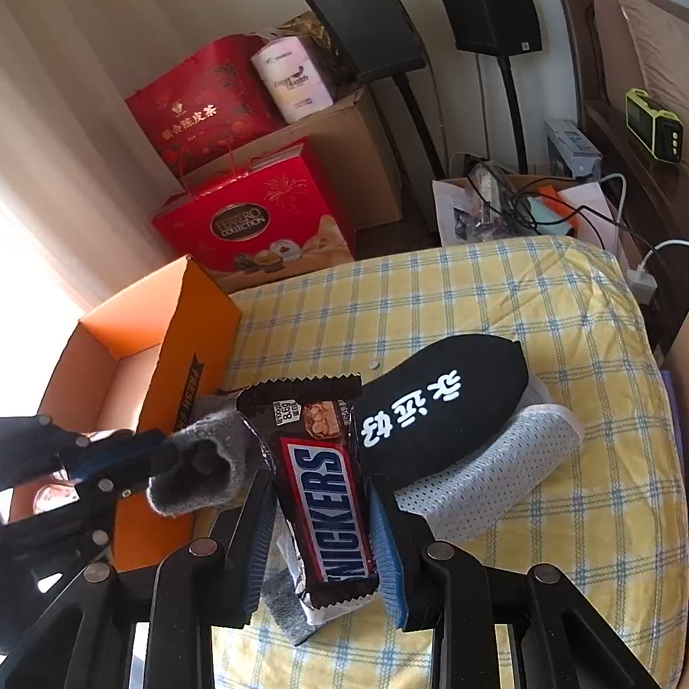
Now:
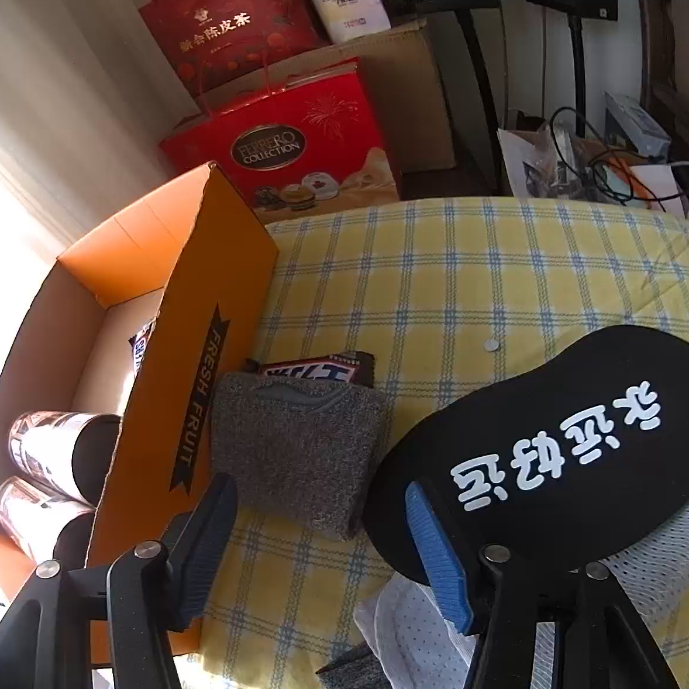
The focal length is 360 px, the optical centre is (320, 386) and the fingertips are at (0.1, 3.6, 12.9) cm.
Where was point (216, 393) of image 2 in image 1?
[196, 409]
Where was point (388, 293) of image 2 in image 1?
[309, 338]
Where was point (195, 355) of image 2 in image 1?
[180, 387]
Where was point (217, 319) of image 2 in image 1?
[195, 362]
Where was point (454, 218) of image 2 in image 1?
[360, 277]
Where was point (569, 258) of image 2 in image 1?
[442, 293]
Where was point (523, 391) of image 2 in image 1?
[373, 389]
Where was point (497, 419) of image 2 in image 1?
[355, 407]
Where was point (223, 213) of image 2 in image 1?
[198, 293]
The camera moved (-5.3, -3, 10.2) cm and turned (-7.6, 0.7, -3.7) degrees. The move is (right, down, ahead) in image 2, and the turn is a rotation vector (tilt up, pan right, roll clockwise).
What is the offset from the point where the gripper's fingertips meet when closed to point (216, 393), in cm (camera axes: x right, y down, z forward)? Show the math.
In image 1: (196, 409)
Lens distortion: small
With the camera's turn undone = (196, 409) rotated by (7.6, -0.7, 3.7) degrees = (191, 353)
Disparity in y = 353 - 393 = -40 px
Pixels from centre = 353 - 386 = -33 px
Depth = (focal length * move down - pixels from centre * move ahead) / disparity = (360 * (-3) - (-33) * 10.2) / (-40) = (-1080 - (-336.6)) / (-40) = -743.4 / (-40) = 18.6 cm
Right of the camera = (x - centre x) * depth / focal length = (216 - 320) * 18.6 / 360 = -5.4 cm
Down from the camera = (y - centre y) * depth / focal length = (393 - 386) * 18.6 / 360 = 0.4 cm
Offset = (right, down, depth) - fingertips = (-5.4, 0.4, 18.6) - (0.1, 3.6, 12.9) = (-5.5, -3.2, 5.7) cm
If I closed now, would that point be between the fingertips? no
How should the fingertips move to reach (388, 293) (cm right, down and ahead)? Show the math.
In image 1: (309, 338)
Lens distortion: small
With the camera's turn undone = (309, 338) rotated by (7.6, -0.7, 3.7) degrees = (309, 287)
Disparity in x = 309 - 388 = -79 px
Pixels from centre = 309 - 320 = -11 px
Depth = (focal length * move right - pixels from centre * move ahead) / disparity = (360 * (-5.3) - (-11) * 10.2) / (-79) = (-1908 - (-112.2)) / (-79) = -1795.8 / (-79) = 22.7 cm
Right of the camera ≈ 4.5 cm
Down from the camera ≈ -6.1 cm
Offset = (right, down, depth) - fingertips = (4.5, -6.1, 22.7) - (0.1, 3.6, 12.9) = (4.4, -9.7, 9.8) cm
If I closed now, would that point be between the fingertips? no
